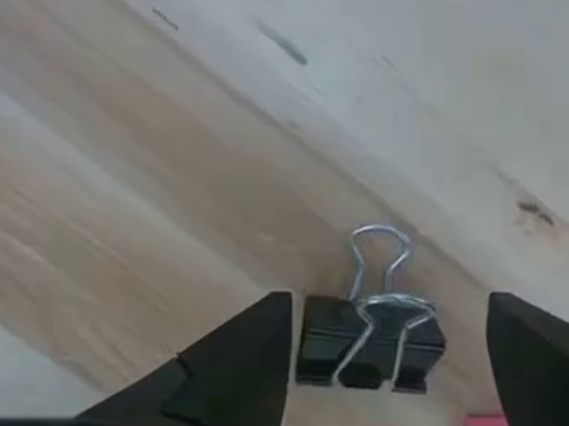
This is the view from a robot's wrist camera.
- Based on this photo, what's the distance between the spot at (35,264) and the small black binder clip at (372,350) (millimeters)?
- 81 millimeters
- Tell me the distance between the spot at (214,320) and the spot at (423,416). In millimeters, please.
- 60 millimeters
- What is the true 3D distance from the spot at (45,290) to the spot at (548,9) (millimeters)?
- 143 millimeters
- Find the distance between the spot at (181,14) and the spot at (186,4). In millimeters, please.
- 3 millimeters
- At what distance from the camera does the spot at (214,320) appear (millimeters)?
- 134 millimeters
